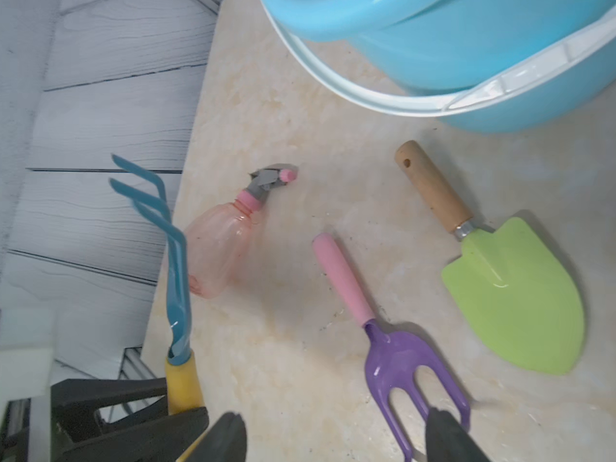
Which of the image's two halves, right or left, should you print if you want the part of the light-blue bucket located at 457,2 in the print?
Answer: Right.
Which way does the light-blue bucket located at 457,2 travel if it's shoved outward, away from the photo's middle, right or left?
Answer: Right.
